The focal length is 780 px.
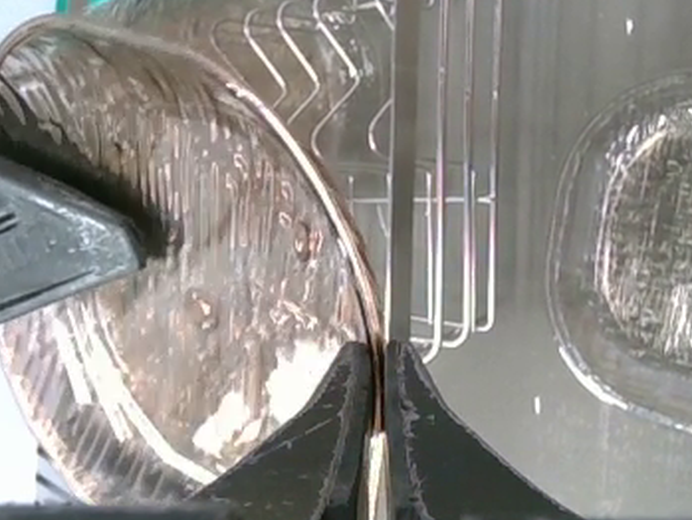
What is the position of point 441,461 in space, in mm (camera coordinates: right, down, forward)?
(11, 23, 88)

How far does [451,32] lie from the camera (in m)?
0.421

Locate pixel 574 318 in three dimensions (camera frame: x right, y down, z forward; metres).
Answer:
(0.110, 0.028, 0.367)

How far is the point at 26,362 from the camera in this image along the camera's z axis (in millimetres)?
239

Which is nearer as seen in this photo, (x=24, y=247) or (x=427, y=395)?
(x=427, y=395)

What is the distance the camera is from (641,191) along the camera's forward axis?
13.19 inches

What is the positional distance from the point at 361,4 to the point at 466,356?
0.220m

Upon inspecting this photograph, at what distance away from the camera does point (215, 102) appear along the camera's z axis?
172 millimetres

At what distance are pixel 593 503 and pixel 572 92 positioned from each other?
0.196 meters

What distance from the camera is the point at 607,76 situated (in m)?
0.351

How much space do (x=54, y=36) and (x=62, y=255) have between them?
0.181ft

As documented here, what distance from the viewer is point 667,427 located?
0.332 m

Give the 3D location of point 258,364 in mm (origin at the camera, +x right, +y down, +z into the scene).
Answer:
(-20, 25, 187)

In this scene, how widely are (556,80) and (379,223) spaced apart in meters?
0.135

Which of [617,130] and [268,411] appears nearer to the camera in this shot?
[268,411]

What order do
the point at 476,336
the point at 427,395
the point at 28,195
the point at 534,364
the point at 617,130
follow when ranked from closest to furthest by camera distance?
the point at 427,395 < the point at 28,195 < the point at 617,130 < the point at 534,364 < the point at 476,336

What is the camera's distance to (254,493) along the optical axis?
3.12 inches

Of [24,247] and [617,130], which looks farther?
[617,130]

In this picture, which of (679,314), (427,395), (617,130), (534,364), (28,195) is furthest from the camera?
(534,364)

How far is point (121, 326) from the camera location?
0.225m

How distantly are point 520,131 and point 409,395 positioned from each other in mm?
300

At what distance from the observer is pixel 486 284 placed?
40.6 centimetres

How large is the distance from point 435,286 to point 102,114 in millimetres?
255
